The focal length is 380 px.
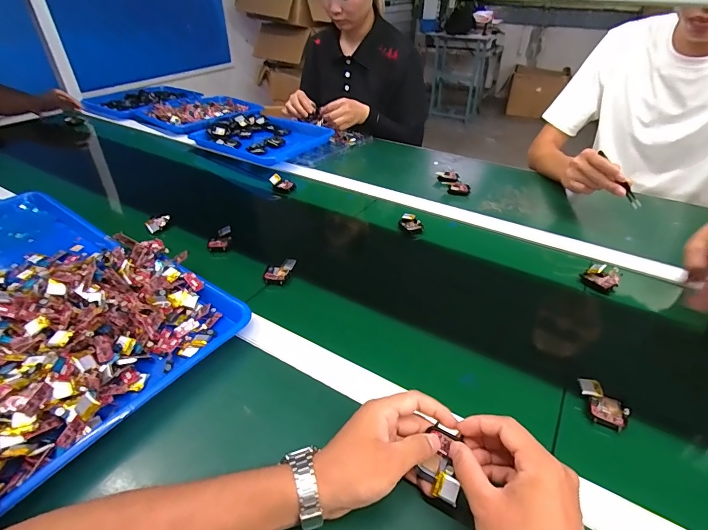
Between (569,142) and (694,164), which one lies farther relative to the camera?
(569,142)

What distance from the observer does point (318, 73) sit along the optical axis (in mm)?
1181

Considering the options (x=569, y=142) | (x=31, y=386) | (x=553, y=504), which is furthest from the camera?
(x=569, y=142)

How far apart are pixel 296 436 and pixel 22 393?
0.26 m

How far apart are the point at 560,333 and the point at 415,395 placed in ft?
2.77

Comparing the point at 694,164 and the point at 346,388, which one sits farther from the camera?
the point at 694,164

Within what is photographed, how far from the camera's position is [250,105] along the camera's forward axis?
4.011 ft

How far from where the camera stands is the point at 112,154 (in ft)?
4.20

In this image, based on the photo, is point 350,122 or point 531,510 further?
point 350,122

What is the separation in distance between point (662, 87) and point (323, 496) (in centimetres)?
95.8

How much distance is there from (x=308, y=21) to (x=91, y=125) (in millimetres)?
1186

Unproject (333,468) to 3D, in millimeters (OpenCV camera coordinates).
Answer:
(-16, 158, 297)

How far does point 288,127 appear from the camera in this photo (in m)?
1.02

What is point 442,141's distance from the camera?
8.797 ft

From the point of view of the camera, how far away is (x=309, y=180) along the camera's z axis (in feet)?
2.75

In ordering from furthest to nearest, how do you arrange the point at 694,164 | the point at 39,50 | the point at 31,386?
the point at 39,50 → the point at 694,164 → the point at 31,386

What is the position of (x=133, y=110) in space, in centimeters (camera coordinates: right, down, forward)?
(-65.8, -46.3, 114.8)

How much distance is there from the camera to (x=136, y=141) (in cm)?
123.6

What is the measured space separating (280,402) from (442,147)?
8.199 feet

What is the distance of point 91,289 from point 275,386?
0.874 ft

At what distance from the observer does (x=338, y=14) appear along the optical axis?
3.155 feet

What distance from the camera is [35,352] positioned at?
40.0cm

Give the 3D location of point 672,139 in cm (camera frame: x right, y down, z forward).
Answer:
(65.0, -25.8, 78.6)
